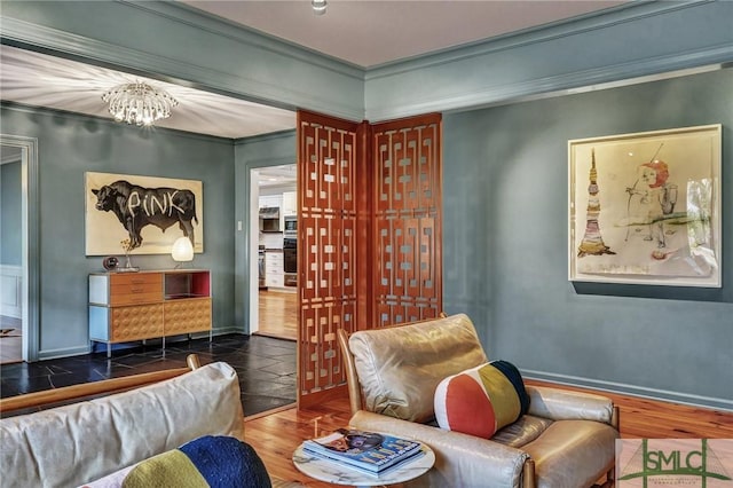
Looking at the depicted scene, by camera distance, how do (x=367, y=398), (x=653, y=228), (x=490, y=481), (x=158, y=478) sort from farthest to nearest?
(x=653, y=228) > (x=367, y=398) > (x=490, y=481) > (x=158, y=478)

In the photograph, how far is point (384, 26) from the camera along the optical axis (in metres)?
3.70

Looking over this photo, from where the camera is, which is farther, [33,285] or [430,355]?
[33,285]

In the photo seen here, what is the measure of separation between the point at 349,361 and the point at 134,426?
46.2 inches

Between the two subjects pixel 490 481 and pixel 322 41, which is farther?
pixel 322 41

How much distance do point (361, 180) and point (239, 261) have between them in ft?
11.4

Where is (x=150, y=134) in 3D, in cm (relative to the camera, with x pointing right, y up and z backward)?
(-263, 133, -687)

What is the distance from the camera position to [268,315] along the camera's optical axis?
9.33 m

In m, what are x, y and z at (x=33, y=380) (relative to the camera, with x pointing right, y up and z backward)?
(-3.01, -1.24, -5.10)

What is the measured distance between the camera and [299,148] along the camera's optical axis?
4301 millimetres

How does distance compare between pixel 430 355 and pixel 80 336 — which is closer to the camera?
pixel 430 355

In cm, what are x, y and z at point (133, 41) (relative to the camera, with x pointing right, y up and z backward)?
(-129, 112, -312)

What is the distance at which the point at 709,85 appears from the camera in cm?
412

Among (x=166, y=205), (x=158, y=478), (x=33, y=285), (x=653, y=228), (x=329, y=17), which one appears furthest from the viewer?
(x=166, y=205)

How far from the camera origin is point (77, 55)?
2.90m

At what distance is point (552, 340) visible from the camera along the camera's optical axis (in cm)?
484

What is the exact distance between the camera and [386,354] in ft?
8.10

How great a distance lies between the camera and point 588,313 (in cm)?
468

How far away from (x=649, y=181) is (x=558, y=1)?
5.73 ft

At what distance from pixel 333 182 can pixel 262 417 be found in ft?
6.18

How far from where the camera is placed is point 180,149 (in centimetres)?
720

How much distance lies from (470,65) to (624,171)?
1521 mm

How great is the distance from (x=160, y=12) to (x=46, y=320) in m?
4.13
